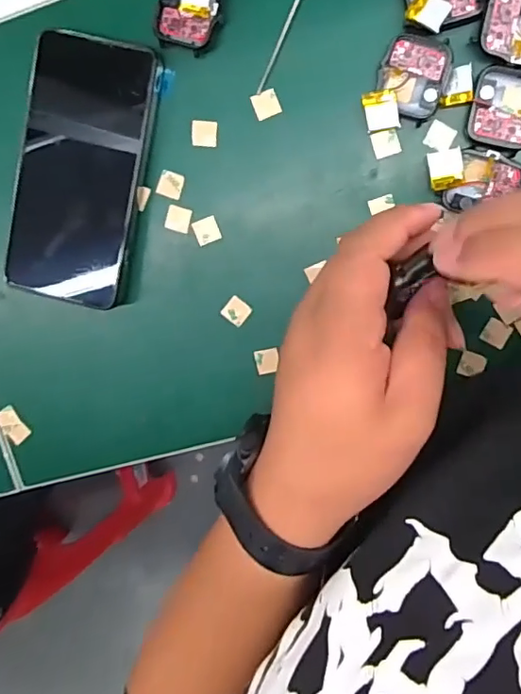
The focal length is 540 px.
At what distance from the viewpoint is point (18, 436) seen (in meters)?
0.416

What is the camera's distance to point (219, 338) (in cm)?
36.1

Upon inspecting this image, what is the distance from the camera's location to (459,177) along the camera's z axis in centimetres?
28.1

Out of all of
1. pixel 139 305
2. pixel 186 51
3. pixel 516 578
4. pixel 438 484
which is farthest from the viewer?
pixel 139 305

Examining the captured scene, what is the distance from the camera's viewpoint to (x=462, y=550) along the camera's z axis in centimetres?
24.9

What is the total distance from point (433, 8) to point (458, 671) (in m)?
0.304

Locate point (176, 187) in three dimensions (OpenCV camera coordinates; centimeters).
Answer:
(-5.2, -10.3, 34.0)

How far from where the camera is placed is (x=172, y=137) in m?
0.329

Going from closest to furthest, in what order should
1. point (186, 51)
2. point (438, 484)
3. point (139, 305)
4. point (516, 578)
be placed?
point (516, 578) < point (438, 484) < point (186, 51) < point (139, 305)

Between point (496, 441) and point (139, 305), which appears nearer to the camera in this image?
point (496, 441)

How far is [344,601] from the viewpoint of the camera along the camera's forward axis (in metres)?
0.254

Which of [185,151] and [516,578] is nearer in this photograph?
[516,578]

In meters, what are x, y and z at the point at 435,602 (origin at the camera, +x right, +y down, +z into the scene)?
(0.073, 0.103, 0.235)

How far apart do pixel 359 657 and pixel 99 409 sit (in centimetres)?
24.2

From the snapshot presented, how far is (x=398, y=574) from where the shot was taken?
0.830ft

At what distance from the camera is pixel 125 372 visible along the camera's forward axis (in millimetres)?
393

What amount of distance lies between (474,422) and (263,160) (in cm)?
19.7

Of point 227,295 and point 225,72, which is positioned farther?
point 227,295

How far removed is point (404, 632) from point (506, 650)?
0.040m

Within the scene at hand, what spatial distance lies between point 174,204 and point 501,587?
269 mm

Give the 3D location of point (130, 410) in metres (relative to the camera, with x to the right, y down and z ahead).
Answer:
(-0.086, 0.039, 0.398)

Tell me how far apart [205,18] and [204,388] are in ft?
0.755

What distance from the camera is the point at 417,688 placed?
8.38 inches
